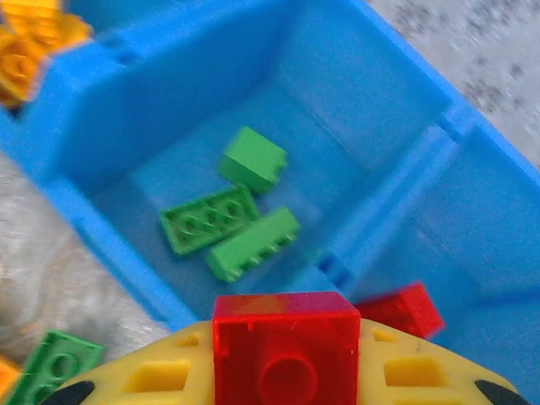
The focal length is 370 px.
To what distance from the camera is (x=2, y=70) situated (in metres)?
0.24

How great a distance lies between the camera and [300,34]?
30.1cm

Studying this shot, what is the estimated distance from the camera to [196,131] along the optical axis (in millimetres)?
305

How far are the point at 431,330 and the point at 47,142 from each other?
0.813 ft

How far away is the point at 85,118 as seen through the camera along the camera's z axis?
19.0 centimetres

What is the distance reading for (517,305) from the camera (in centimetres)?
27.6

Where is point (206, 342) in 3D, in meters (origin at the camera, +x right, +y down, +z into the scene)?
(-0.014, 0.031, 0.081)

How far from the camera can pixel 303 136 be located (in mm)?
335

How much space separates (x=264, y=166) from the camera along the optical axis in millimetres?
275

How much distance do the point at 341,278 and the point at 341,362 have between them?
0.10 m

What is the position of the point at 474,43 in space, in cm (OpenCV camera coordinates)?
(21.0, -16.3, 36.7)

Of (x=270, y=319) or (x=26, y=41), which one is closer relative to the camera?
(x=270, y=319)

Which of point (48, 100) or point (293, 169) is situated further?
point (293, 169)

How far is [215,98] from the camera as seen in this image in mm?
293

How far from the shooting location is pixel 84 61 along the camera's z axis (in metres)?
0.17

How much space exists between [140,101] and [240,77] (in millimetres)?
108

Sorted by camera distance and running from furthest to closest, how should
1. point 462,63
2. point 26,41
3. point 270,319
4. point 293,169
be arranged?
point 462,63 > point 293,169 > point 26,41 > point 270,319

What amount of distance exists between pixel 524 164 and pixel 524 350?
0.406ft

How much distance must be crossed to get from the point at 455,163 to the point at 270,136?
0.500ft

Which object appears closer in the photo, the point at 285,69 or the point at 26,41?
the point at 26,41

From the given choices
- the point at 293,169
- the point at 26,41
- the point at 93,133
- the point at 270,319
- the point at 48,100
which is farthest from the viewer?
the point at 293,169

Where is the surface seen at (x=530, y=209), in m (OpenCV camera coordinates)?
(0.187, 0.005, 0.257)

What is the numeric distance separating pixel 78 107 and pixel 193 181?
116 mm
